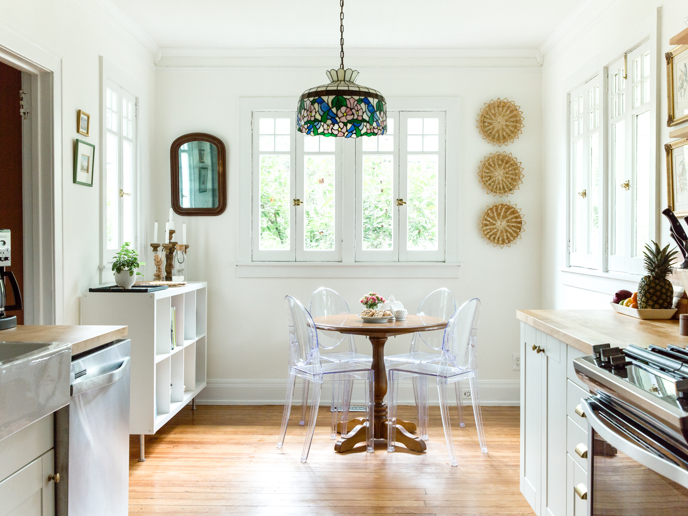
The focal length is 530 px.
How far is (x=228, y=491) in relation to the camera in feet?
8.57

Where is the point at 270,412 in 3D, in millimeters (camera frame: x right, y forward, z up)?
(-542, 3926, -1135)

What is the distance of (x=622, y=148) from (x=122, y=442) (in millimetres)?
2767

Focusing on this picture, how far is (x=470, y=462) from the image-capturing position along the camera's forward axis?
2956mm

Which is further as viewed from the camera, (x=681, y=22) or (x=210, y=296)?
(x=210, y=296)

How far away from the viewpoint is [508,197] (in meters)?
4.08

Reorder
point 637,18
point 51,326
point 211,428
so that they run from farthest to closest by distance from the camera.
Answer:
point 211,428 > point 637,18 > point 51,326

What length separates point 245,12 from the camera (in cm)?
338

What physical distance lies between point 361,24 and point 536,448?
2808 millimetres

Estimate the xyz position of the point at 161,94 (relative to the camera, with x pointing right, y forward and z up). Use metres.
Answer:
(-1.41, 4.11, 1.26)

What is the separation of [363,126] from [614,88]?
4.88ft

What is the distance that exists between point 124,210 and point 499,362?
295cm

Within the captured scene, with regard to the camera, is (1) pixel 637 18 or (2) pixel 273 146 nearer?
(1) pixel 637 18

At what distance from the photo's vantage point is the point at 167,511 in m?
2.40

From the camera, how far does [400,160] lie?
13.4 ft

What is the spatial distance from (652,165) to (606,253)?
2.18ft

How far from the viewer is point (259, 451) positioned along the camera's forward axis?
3.13 meters

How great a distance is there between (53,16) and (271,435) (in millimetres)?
2667

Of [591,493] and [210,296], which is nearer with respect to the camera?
[591,493]

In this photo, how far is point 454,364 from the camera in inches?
121

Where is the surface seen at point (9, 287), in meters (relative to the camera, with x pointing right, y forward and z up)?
(-1.78, 2.85, -0.16)

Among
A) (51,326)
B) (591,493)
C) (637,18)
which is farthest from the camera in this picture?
(637,18)

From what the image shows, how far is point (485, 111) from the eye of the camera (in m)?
4.05
